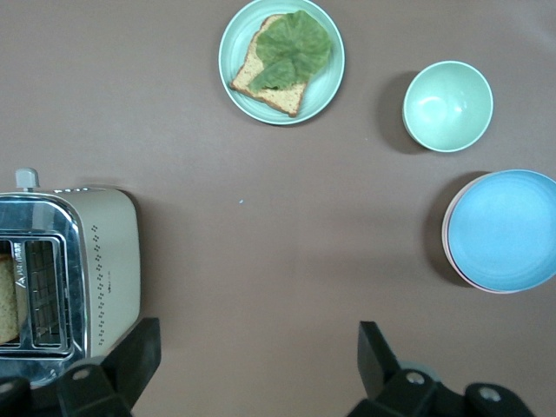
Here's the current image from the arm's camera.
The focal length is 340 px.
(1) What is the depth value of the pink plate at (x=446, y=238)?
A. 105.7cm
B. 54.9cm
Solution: B. 54.9cm
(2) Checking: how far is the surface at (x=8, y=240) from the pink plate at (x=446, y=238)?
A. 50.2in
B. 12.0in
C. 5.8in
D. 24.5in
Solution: D. 24.5in
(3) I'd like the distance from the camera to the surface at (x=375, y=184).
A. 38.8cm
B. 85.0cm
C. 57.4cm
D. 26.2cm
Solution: C. 57.4cm
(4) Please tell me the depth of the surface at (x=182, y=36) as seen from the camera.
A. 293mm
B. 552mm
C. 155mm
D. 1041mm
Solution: B. 552mm
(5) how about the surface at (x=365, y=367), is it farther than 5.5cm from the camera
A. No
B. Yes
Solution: B. Yes
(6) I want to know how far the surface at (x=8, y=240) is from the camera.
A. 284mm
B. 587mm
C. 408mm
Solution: C. 408mm
